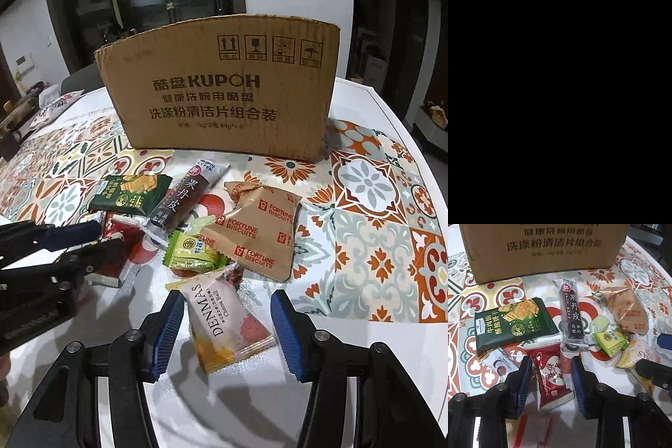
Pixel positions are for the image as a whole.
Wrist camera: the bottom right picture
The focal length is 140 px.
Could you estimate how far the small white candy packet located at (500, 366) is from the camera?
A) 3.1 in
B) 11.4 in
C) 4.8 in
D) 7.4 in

C

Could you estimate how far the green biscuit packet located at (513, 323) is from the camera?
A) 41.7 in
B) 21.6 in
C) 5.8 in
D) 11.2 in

C

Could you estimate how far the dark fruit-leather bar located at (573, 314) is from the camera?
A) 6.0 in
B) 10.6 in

A

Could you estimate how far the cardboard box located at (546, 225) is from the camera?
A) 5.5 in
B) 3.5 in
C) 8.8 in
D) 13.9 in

A

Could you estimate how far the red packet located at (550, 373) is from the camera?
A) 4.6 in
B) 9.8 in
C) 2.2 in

A

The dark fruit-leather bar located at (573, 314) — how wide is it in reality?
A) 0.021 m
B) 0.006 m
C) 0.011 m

A

